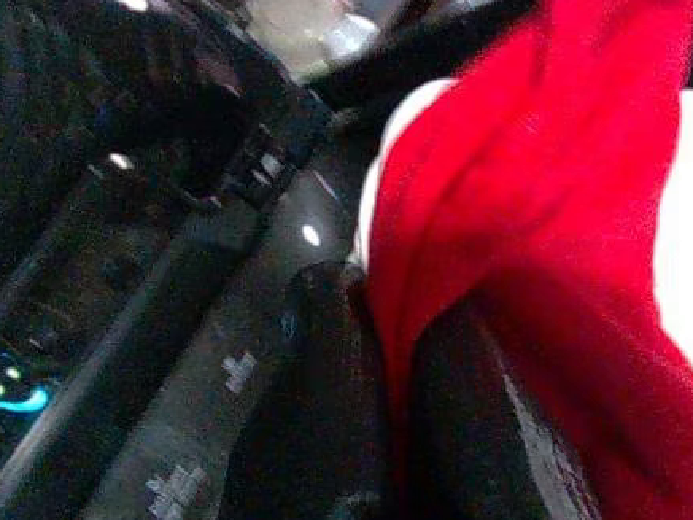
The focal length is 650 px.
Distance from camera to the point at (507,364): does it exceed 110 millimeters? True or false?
False.
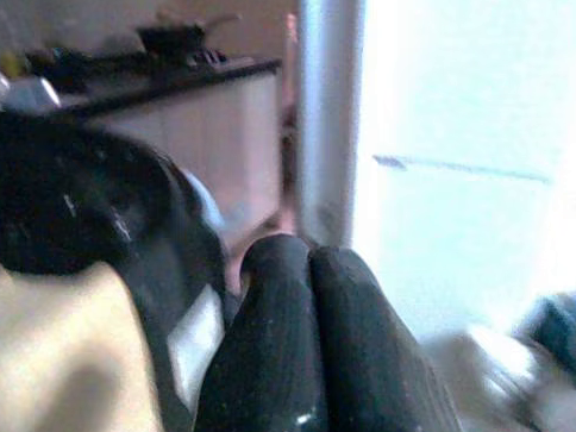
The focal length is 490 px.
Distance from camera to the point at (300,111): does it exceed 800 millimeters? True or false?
False.
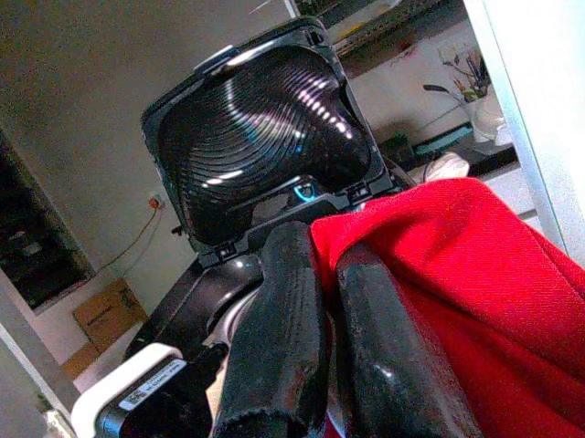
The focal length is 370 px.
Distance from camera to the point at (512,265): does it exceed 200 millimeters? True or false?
False.
